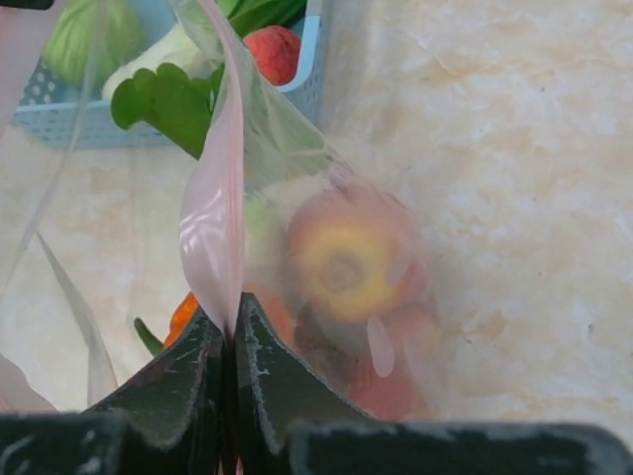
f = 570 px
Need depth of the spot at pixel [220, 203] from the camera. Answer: 0.115 metres
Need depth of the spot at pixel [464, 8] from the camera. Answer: 0.490 metres
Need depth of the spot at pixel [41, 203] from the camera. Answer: 0.514 metres
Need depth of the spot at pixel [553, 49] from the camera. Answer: 0.459 metres
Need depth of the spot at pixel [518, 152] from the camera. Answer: 0.435 metres
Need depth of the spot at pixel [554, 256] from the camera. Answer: 0.403 metres
